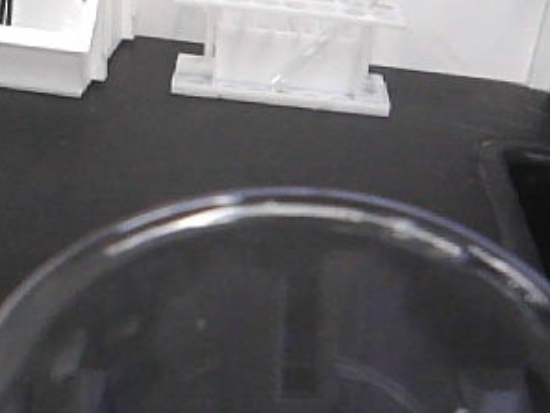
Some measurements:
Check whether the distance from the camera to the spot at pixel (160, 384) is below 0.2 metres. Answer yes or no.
yes
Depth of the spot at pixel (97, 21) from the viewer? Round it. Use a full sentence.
The camera is separated from the spot at pixel (97, 21) by 0.83 metres.
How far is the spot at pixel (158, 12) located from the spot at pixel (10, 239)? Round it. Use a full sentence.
The distance of the spot at pixel (158, 12) from the spot at pixel (10, 239) is about 0.48 metres.
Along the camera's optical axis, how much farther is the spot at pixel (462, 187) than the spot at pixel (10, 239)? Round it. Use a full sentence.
Behind the spot at pixel (10, 239), at a greater camera distance, sits the spot at pixel (462, 187), by 0.13 metres.
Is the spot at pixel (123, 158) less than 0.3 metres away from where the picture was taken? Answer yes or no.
no
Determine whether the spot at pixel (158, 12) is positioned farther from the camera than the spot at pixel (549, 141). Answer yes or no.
yes
